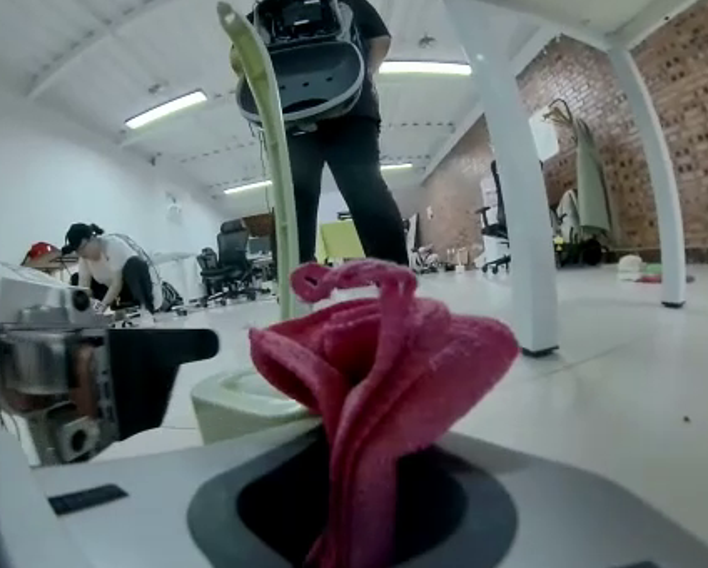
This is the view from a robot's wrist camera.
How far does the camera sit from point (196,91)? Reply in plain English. Approximately 7.4 ft.
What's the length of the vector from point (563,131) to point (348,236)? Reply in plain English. I get 7.8 ft.
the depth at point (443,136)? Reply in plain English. Maybe 16.3 ft.
